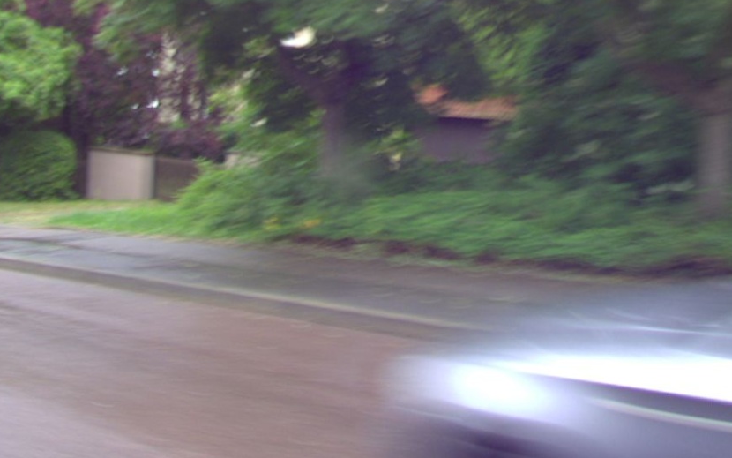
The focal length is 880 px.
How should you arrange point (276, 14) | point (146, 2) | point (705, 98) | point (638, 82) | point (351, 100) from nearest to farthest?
point (638, 82), point (276, 14), point (705, 98), point (146, 2), point (351, 100)

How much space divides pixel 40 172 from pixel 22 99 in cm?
204

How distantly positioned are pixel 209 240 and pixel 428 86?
340 cm

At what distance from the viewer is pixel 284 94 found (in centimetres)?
1131

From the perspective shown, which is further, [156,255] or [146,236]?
[146,236]

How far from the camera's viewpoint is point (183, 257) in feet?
33.8

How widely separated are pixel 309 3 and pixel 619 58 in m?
3.20

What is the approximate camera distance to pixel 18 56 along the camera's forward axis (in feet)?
64.3

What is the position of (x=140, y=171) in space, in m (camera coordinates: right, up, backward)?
(-4.90, 1.25, -19.69)

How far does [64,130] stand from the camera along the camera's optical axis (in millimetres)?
23163

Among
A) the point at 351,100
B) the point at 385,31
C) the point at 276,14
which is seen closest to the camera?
the point at 276,14

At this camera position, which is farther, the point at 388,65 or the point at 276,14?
the point at 388,65

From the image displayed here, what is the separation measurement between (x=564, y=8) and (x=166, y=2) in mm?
5179

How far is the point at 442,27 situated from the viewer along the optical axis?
36.7 feet

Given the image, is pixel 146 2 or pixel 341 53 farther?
pixel 341 53

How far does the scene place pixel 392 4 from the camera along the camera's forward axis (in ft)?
37.0

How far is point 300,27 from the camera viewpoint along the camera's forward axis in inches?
339

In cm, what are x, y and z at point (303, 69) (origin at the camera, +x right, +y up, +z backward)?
(-81, 207, -1164)

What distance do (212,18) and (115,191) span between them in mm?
9837

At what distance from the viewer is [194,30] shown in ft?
34.3

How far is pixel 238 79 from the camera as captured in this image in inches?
483

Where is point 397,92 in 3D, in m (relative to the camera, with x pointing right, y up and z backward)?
(0.43, 1.78, -11.66)

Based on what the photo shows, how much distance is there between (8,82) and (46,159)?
2.83 m
